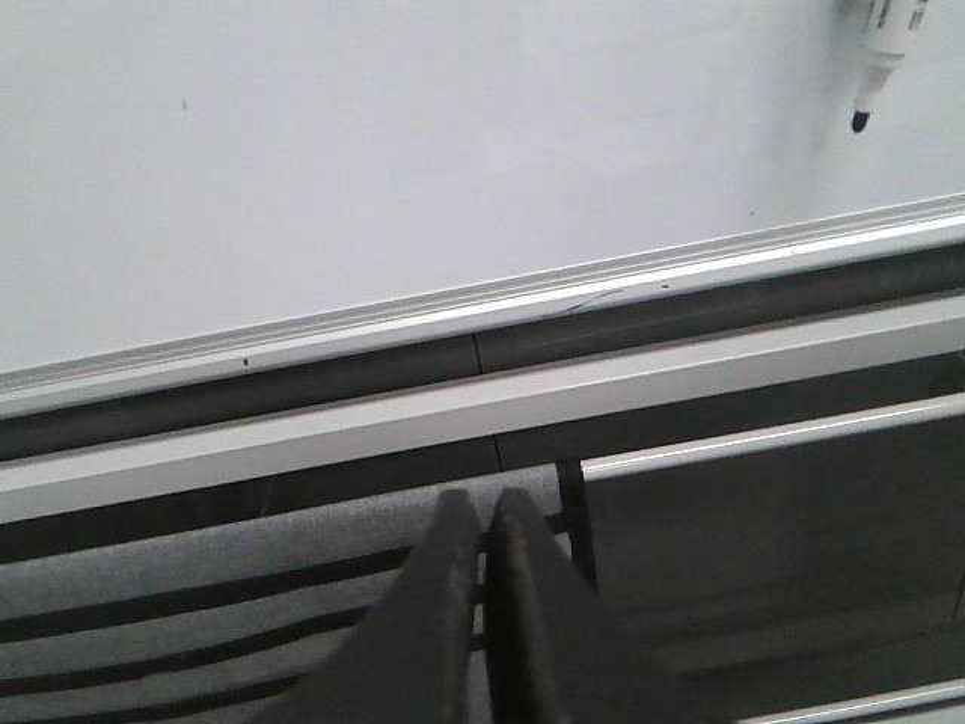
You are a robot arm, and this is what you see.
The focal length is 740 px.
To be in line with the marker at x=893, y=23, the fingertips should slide 12.1 centimetres to the right.
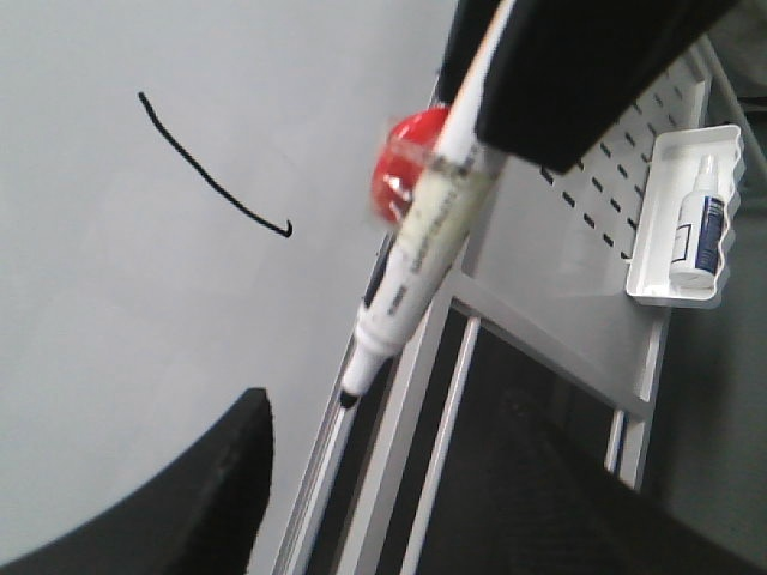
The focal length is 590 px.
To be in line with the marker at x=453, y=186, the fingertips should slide 1.4 centimetres to the right.
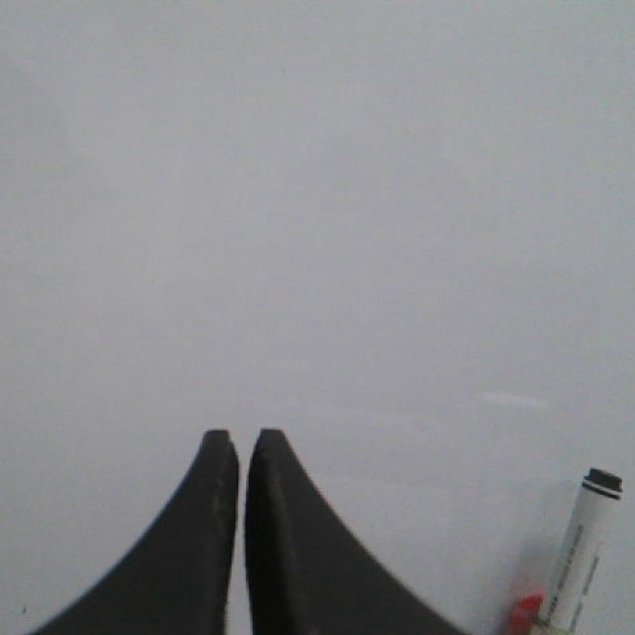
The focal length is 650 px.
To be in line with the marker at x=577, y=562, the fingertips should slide 14.0 centimetres to the right.
